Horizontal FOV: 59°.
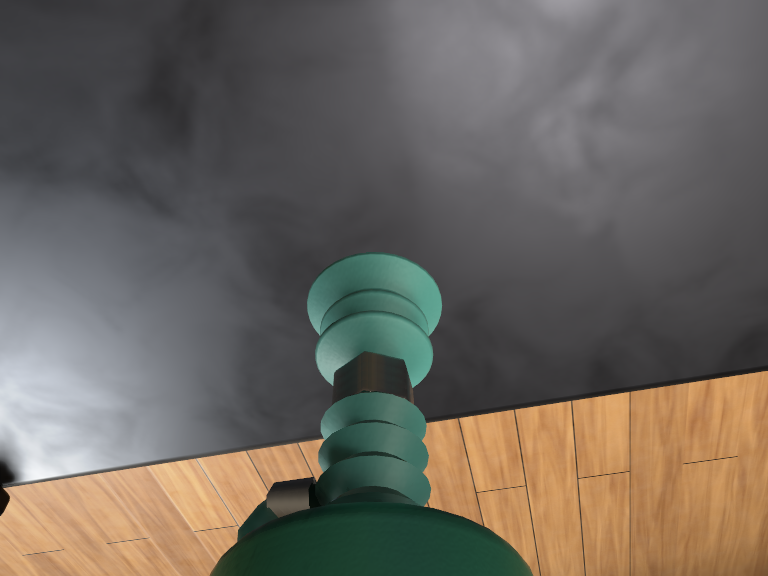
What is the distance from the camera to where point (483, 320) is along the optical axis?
0.361 metres

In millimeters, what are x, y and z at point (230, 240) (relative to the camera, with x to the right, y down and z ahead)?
(-75, -23, 328)

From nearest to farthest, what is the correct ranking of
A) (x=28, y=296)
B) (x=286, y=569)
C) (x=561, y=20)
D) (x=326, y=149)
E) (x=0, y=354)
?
(x=286, y=569), (x=561, y=20), (x=326, y=149), (x=28, y=296), (x=0, y=354)

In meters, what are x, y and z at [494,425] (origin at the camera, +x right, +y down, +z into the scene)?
(0.280, 0.348, 1.704)

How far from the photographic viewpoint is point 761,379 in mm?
1607

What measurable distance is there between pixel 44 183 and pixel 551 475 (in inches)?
68.31

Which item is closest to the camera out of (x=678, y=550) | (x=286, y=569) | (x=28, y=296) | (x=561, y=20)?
(x=286, y=569)

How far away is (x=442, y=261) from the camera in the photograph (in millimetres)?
337

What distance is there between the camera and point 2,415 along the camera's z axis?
0.406 metres

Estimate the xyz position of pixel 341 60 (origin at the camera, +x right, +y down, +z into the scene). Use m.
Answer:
(-0.017, -0.093, 0.274)

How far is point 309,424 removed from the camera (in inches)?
16.24

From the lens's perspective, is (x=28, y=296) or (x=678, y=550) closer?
(x=28, y=296)

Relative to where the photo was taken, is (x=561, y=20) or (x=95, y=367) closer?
(x=561, y=20)

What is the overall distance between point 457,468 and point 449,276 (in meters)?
1.557

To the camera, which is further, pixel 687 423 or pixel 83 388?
pixel 687 423

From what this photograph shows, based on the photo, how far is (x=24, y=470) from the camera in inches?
17.27

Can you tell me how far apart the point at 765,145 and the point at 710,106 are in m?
0.035

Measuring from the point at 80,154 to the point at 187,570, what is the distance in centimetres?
211.3

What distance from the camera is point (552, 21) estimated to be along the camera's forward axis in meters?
0.265

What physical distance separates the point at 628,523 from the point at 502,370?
72.34 inches

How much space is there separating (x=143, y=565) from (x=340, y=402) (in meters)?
2.302

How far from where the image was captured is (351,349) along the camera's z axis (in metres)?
0.110

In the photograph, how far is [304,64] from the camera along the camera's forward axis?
0.902 feet
